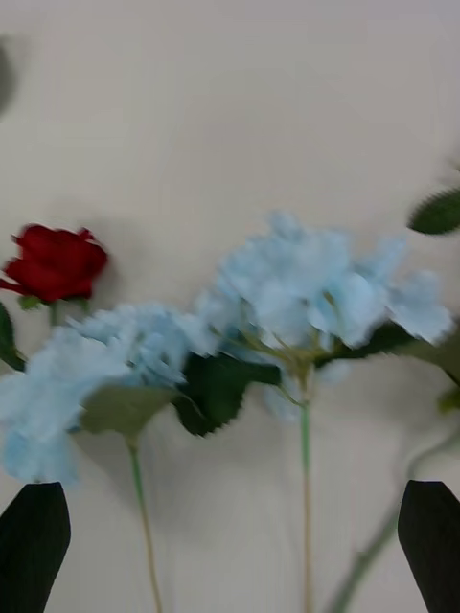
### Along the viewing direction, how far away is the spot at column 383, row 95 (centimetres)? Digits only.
28.9

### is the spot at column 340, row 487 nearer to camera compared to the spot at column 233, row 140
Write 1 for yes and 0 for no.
1

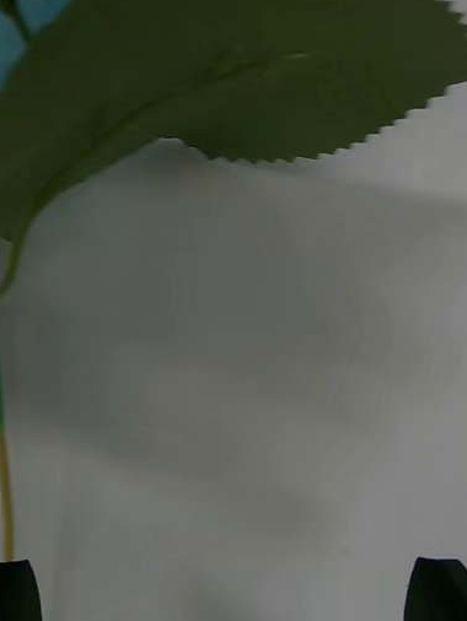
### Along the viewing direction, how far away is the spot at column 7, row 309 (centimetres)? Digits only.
17.4

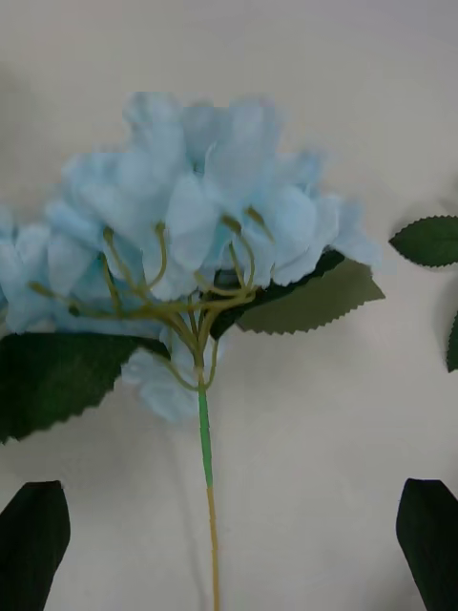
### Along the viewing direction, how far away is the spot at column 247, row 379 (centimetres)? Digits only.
20.6

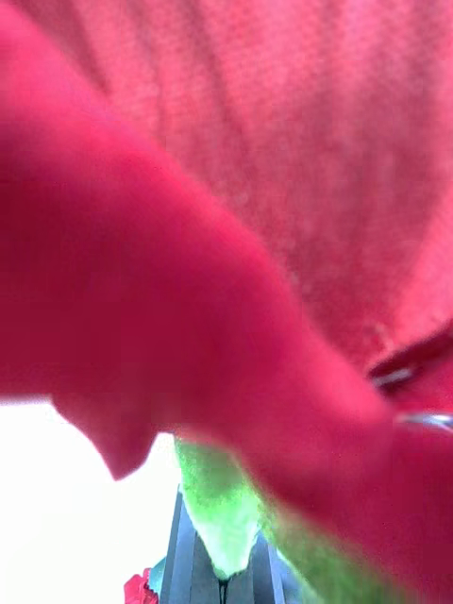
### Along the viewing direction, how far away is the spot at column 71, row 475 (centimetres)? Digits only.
39.7

